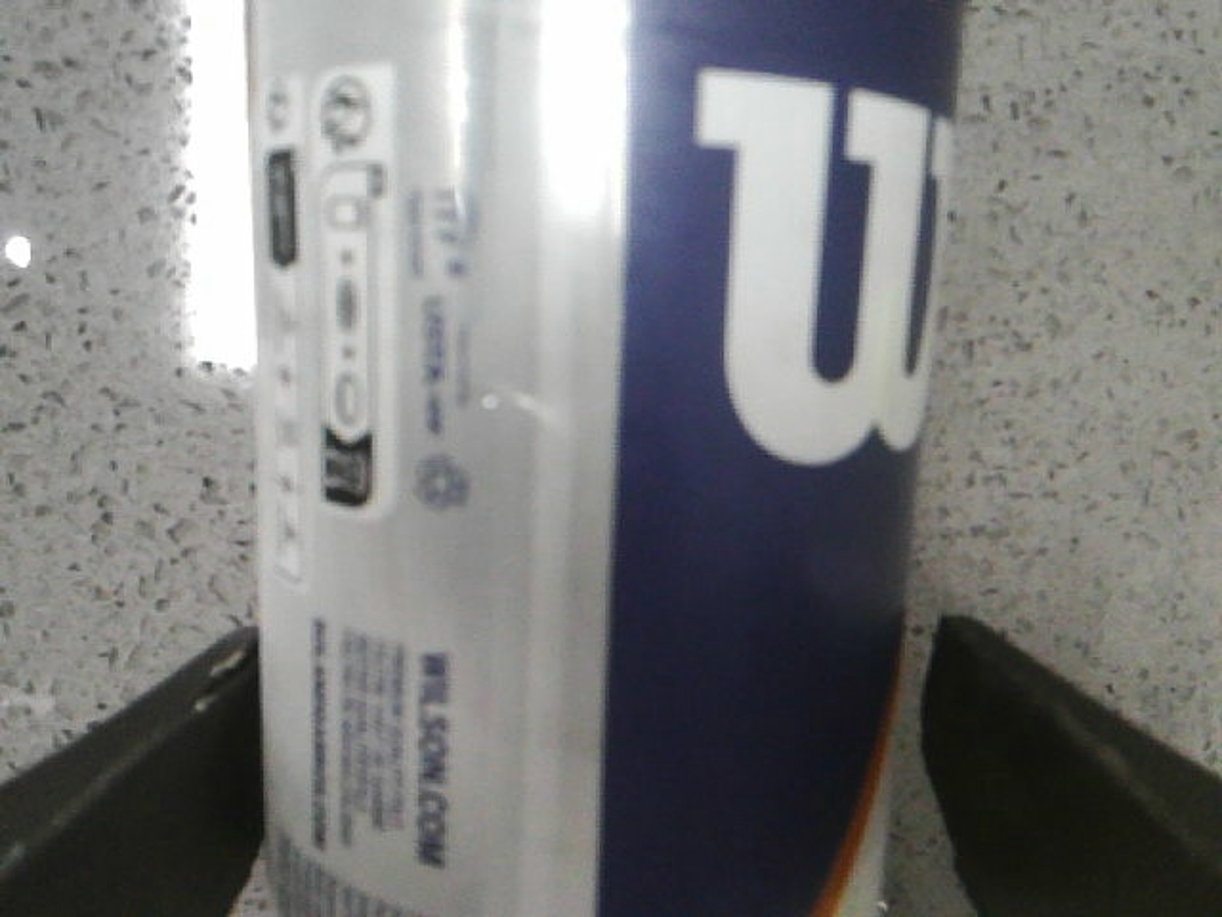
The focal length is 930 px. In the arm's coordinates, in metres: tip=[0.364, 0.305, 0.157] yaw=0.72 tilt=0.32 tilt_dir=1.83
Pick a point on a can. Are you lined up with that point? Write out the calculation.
Can: at (596, 256)
Spot straight below the gripper: (623, 692)
Gap right in the image ≈ -0.008 m
Gap up in the image ≈ 0.048 m
Image right, in the arm's axes = (cos(yaw), sin(yaw)) = (cos(0.72), sin(0.72)) = (0.752, 0.659)
Image up, in the arm's axes = (-sin(yaw), cos(yaw)) = (-0.659, 0.752)
Move = gap right × image right + gap up × image up = -0.008 × (0.752, 0.659) + 0.048 × (-0.659, 0.752) = (-0.038, 0.031) m
New position = tip + move = (0.364, 0.305) + (-0.038, 0.031) = (0.326, 0.336) m
Length of the move = √((-0.038)² + 0.031²) = 0.049 m
Lined up (within 0.02 m)? 0.049 ≥ 0.02, so no
